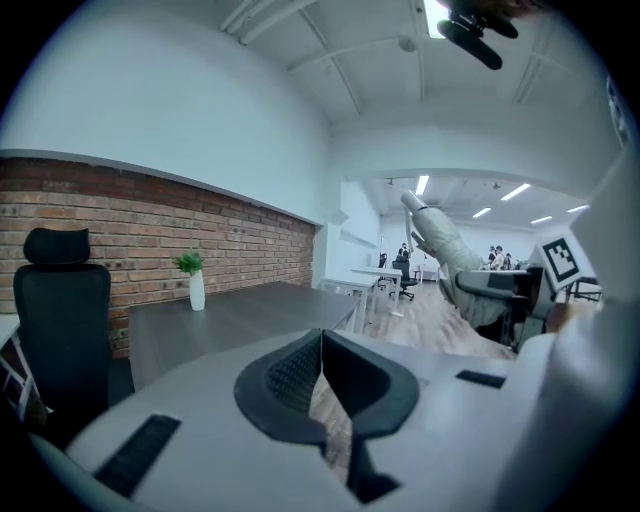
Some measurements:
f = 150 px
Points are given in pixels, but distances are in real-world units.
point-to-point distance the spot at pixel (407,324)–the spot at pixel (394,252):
4.0 m.
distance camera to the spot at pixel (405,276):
3.6 m.
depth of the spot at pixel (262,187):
1.0 m.
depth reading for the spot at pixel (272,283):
1.3 m.
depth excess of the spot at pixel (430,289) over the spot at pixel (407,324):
2.3 m.
